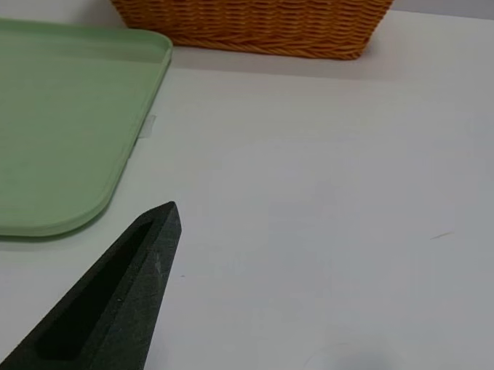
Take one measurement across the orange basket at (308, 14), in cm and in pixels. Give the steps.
Real size ~ 23.5 cm
Edges: (121, 15), (383, 15)
Size in pixels = 383 - 121 = 262 px
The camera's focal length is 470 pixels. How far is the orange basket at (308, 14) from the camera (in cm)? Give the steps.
Depth = focal length * real size / size in pixels = 470 * 23.5 / 262 = 42.2 cm
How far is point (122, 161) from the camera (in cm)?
29.8
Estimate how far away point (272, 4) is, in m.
0.407
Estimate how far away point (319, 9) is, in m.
0.409
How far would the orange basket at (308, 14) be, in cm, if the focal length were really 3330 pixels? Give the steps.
Depth = focal length * real size / size in pixels = 3330 * 23.5 / 262 = 298.7 cm
